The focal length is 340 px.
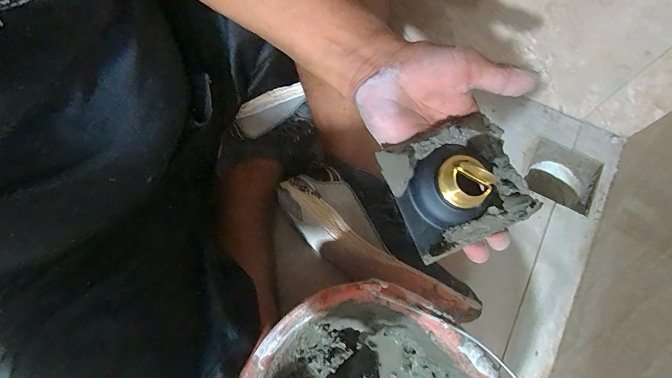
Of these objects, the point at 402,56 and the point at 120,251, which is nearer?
the point at 402,56

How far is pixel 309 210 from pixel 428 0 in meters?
0.368

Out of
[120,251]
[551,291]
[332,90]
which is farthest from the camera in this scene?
[551,291]

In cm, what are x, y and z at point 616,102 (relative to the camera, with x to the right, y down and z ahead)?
(42.5, -13.1, 51.1)

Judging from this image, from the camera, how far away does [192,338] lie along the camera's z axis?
1.003 ft

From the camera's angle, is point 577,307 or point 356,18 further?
point 577,307

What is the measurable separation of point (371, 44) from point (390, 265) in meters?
0.233

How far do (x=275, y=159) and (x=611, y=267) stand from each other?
458 mm

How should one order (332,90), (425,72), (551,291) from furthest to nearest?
(551,291), (332,90), (425,72)

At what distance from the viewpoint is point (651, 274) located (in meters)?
0.367

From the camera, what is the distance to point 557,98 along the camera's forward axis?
1.804 ft

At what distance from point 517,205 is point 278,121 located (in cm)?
33.1

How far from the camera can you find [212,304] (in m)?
0.330

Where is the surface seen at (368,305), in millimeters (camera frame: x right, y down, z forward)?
(33, 118, 339)

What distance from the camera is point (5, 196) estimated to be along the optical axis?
9.19 inches

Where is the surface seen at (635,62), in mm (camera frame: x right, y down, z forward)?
(394, -166, 443)

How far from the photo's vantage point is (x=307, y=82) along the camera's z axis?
0.433 metres

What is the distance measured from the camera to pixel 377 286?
1.012ft

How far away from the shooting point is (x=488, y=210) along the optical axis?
0.258 m

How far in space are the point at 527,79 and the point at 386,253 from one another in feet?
0.728

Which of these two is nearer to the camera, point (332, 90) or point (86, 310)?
point (86, 310)

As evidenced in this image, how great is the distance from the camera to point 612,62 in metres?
0.456

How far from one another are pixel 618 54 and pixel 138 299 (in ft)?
2.073
